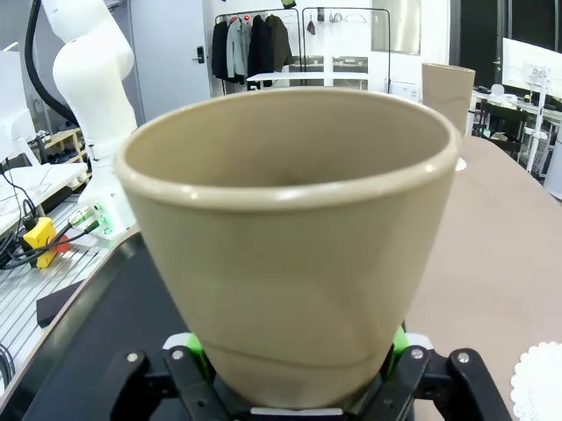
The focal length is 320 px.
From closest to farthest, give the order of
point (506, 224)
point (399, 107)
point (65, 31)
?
point (399, 107) < point (506, 224) < point (65, 31)

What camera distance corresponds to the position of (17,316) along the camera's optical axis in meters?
0.397

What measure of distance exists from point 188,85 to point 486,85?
12.775 ft

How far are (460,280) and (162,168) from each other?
25.8cm

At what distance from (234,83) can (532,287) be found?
409.7 centimetres

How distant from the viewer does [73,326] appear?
0.213 metres

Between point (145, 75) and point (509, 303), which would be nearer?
point (509, 303)

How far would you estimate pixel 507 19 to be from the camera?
2.773m

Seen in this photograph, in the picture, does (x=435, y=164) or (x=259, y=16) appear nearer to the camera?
(x=435, y=164)

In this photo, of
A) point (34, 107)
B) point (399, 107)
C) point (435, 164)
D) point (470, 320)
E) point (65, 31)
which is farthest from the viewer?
point (34, 107)

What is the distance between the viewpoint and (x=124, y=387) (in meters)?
0.078

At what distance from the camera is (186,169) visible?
9.2 centimetres

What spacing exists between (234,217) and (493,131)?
2.949m

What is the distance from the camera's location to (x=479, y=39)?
3.023 meters

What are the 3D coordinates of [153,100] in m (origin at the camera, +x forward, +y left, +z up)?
(3.706, 1.696, 1.584)

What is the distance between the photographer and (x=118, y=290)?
0.255 m

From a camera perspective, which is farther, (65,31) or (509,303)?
(65,31)

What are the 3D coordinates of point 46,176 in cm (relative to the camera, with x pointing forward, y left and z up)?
(78.5, 73.5, 13.7)

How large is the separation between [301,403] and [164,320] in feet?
0.546

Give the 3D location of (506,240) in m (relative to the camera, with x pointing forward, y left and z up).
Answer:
(0.281, -0.244, -0.022)

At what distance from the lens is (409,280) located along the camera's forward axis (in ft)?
0.223

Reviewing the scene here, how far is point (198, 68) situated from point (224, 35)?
510 millimetres

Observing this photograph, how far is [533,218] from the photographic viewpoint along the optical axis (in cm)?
31.1
